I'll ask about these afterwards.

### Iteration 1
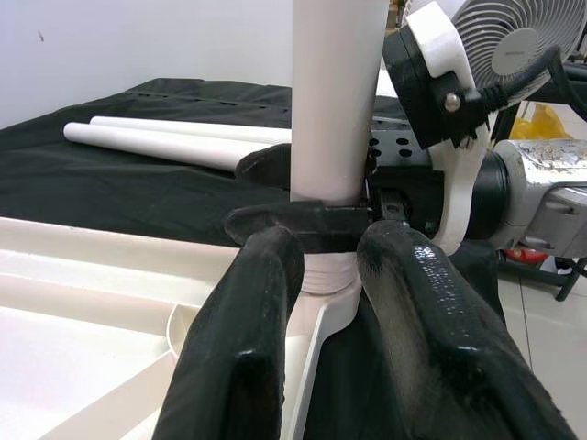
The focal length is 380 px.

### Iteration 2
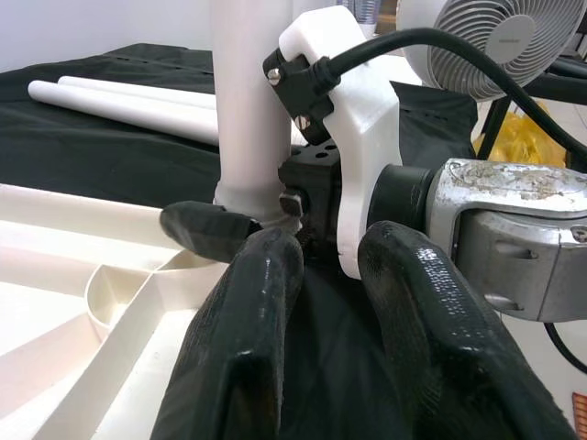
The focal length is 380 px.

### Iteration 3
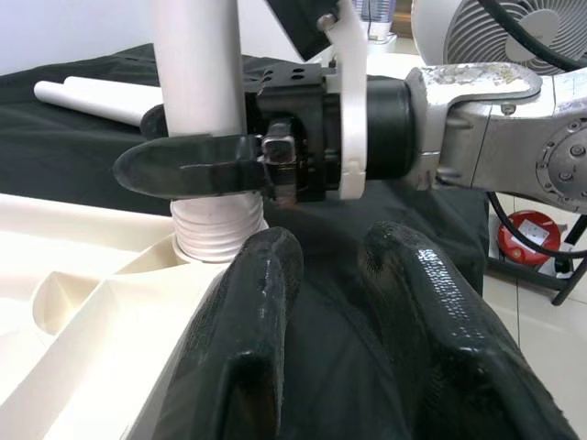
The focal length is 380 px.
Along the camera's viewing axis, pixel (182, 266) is 7.0in out.
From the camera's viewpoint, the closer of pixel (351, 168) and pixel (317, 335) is pixel (351, 168).
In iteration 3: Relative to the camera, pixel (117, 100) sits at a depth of 15.4in.
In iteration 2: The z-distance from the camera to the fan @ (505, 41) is 15.6in.
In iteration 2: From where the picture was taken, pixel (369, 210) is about 6.5in away.
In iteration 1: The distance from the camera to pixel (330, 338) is 9.3in.
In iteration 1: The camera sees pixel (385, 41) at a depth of 6.1in.
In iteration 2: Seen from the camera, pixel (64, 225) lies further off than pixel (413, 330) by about 7.3in.
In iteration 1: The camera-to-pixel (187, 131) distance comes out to 18.8in.
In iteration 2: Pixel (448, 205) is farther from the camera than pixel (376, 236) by 2.3in.
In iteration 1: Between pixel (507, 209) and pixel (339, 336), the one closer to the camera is pixel (507, 209).
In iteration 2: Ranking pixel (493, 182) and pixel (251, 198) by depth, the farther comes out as pixel (251, 198).
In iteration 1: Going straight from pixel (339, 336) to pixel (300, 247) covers 6.2in.
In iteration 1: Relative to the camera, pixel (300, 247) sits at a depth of 3.8in.
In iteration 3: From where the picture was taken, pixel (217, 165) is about 5.6in away.
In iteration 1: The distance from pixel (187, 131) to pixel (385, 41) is 14.5in.
